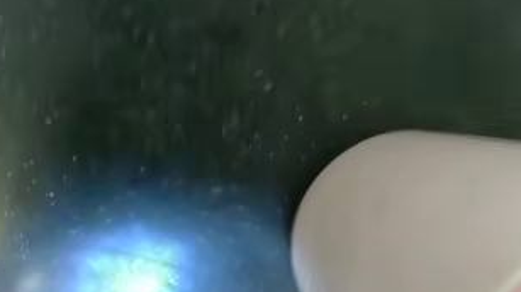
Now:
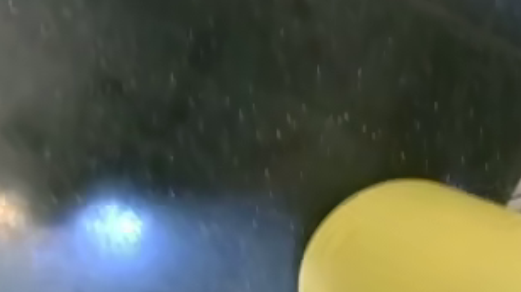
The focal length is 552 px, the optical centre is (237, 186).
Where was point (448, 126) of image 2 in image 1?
out of view
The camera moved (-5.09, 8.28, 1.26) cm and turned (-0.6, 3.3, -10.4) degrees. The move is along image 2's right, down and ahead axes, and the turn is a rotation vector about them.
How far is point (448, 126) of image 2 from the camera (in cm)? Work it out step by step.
In image 1: out of view, so can't triangulate
Depth ~ 14.6 cm
